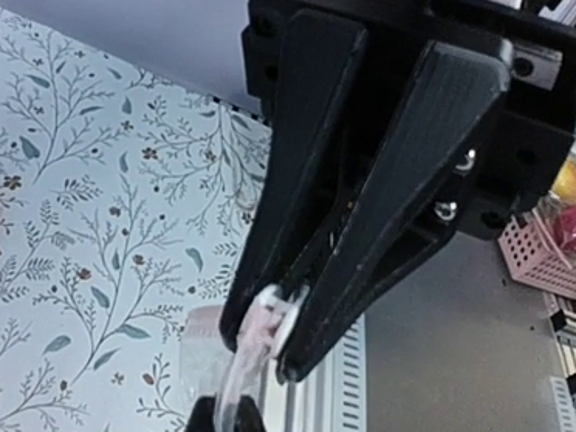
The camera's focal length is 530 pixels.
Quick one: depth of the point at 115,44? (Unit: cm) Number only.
68.2
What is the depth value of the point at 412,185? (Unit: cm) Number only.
10.6
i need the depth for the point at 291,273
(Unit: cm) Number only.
11.7
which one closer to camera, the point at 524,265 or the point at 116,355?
point at 116,355
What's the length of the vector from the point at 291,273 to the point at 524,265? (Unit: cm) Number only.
72.5
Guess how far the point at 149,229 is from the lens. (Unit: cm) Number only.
50.2
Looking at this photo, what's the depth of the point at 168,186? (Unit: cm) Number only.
54.9
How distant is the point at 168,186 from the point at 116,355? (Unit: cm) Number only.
20.5
